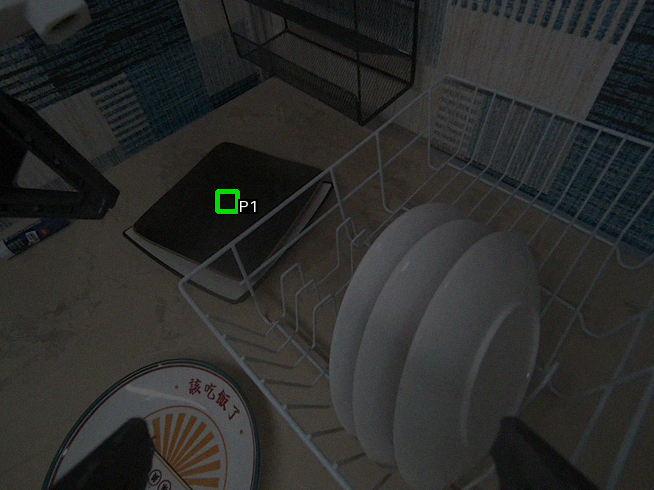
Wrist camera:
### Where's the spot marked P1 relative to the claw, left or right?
left

